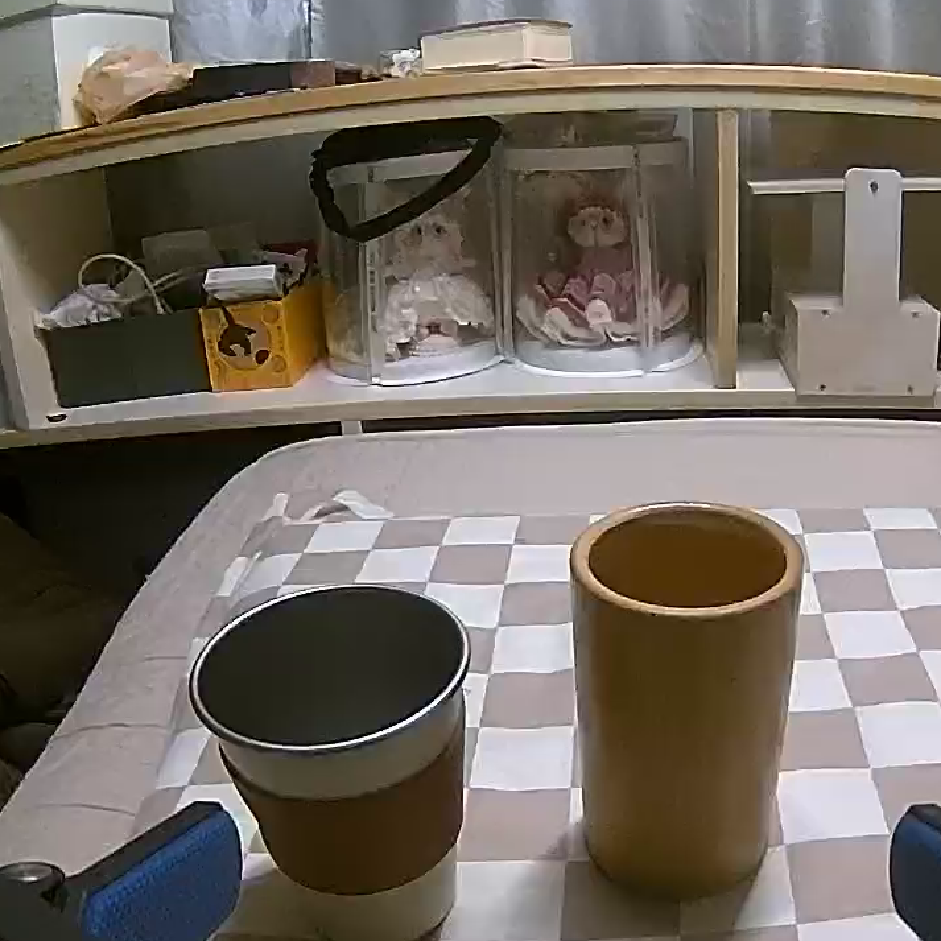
### Cutting away the image from the bottom up, is the tan wooden cup at [688, 696] gone before the brown sleeve at [362, 840]?
No

### Which side edge of the image, right or left, would the tan wooden cup at [688, 696] reach first if pushed sideways along the shortest route out?
Right

### Using pixel coordinates with the origin at the top-left corner, does the tan wooden cup at [688, 696] have a smaller x value than the brown sleeve at [362, 840]?
No

